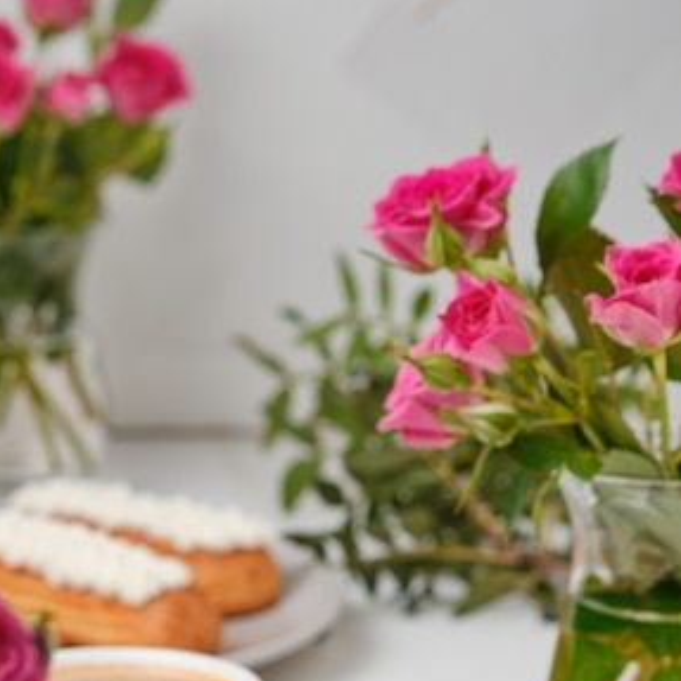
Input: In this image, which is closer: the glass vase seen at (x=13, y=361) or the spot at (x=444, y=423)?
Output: The spot at (x=444, y=423).
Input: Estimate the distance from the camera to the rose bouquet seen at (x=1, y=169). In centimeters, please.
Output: 178 centimetres.
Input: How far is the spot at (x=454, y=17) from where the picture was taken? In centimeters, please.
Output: 194 centimetres.
